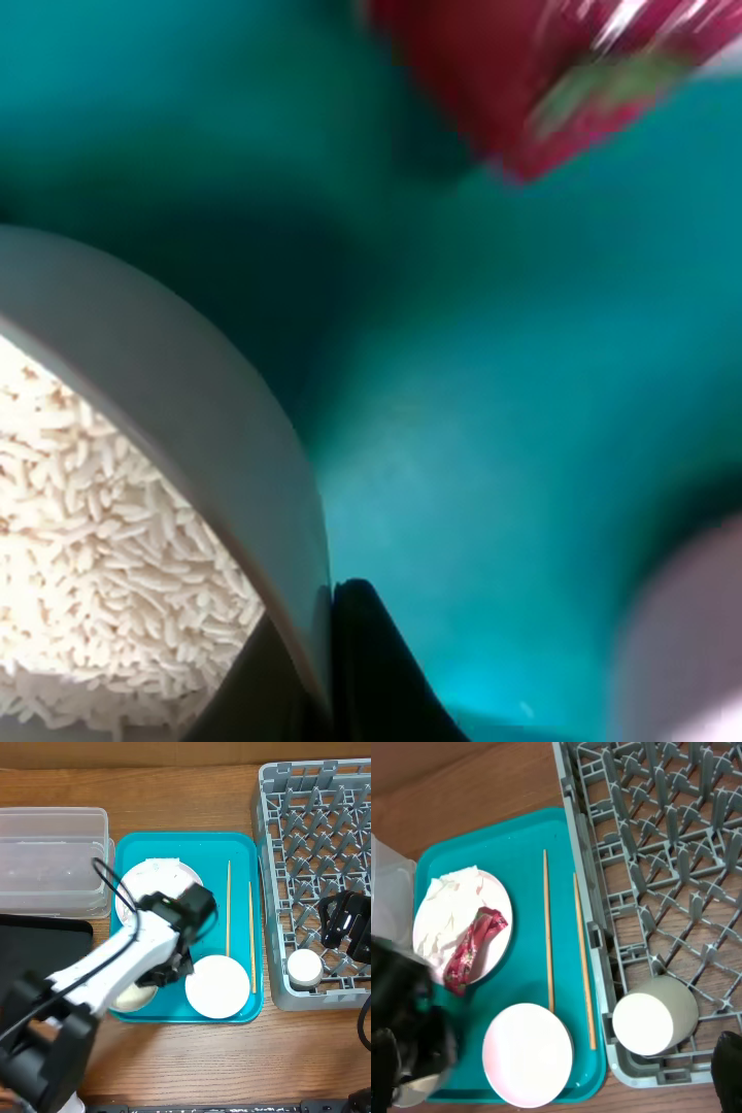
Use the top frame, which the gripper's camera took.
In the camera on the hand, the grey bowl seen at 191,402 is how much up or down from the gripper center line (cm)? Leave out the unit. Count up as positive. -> +3.5
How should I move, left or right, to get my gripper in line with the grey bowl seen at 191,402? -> left
